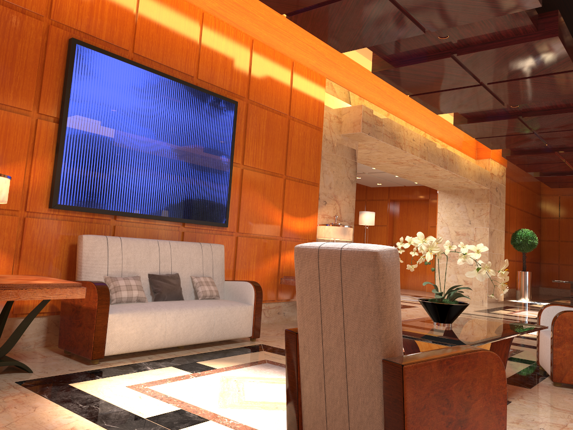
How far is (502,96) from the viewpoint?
7009mm

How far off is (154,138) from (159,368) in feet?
7.25

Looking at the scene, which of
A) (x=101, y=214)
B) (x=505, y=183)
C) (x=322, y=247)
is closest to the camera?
(x=322, y=247)

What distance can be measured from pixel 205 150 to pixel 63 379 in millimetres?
2773

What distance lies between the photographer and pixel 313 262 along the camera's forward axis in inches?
80.7

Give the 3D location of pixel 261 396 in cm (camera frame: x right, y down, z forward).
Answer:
(-16, 126, 311)

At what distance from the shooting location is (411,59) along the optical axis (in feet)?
20.0

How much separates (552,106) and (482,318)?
503 cm

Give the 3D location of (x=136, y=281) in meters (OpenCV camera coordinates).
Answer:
(-1.27, 0.73, 4.20)

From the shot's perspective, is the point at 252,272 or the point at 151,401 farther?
the point at 252,272

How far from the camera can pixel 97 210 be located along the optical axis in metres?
4.33

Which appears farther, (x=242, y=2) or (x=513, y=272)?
(x=513, y=272)

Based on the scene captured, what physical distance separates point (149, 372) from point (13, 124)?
2.18m

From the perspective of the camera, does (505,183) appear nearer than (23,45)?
No

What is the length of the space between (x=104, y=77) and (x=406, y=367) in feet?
12.5

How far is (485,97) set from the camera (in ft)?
23.2

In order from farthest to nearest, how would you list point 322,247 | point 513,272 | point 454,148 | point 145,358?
point 513,272 → point 454,148 → point 145,358 → point 322,247

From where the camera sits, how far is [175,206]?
197 inches

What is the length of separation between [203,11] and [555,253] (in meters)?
16.1

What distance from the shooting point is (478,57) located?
573 centimetres

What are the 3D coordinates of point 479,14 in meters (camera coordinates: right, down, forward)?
(1.85, -1.73, 4.75)

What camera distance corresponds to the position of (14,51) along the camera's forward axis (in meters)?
3.88

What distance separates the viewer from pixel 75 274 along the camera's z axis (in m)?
4.23
